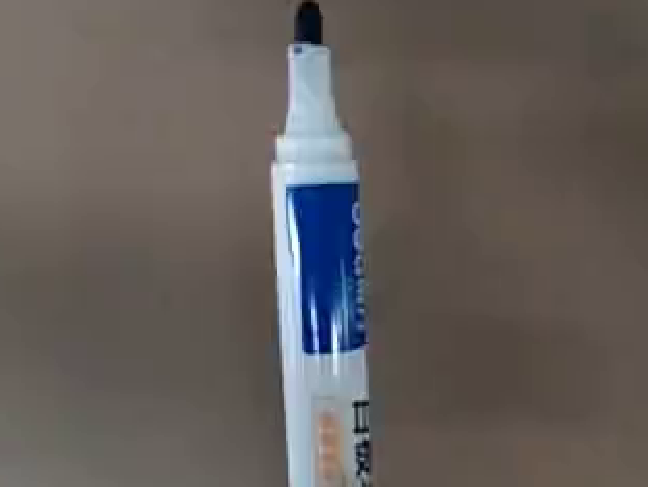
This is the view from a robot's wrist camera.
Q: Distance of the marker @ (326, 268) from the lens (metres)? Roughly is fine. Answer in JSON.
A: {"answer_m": 0.13}
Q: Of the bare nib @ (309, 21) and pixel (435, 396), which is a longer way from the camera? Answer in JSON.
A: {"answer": "pixel (435, 396)"}
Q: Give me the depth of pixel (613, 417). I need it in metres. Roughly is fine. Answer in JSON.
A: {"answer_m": 0.21}
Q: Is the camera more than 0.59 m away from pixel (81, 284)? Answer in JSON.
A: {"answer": false}
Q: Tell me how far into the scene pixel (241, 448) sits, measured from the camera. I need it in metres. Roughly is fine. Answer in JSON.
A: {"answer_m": 0.27}
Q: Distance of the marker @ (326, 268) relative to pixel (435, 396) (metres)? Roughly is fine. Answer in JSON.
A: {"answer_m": 0.11}
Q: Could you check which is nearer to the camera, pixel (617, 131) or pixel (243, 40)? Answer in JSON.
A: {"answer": "pixel (617, 131)"}
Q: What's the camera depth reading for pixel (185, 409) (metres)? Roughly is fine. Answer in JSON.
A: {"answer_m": 0.27}
